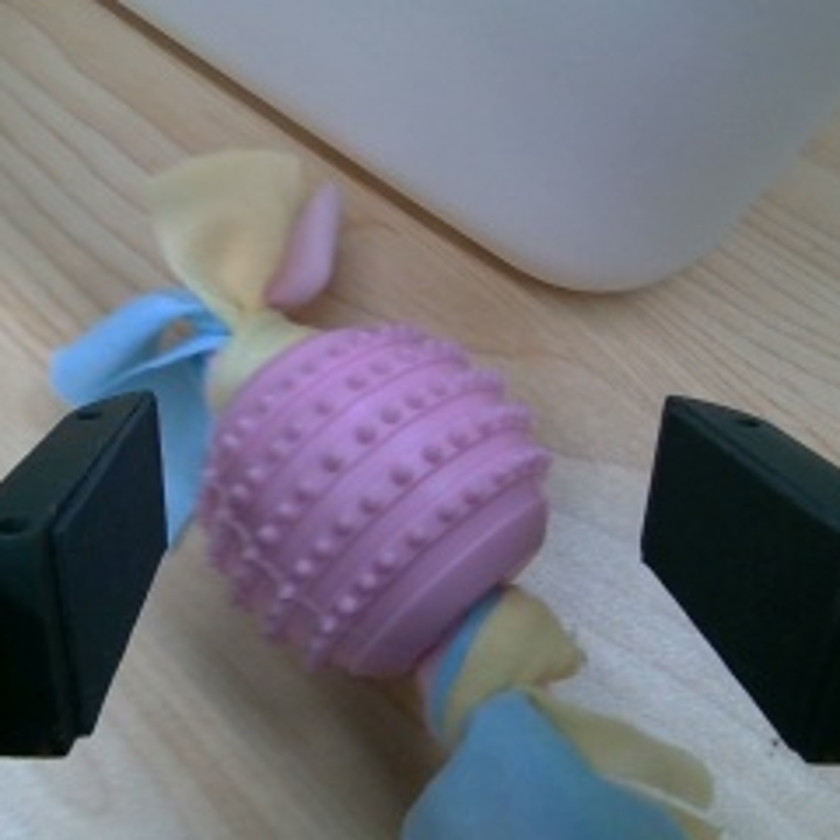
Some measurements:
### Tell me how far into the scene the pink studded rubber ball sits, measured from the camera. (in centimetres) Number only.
10.5

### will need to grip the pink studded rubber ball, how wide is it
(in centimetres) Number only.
4.5

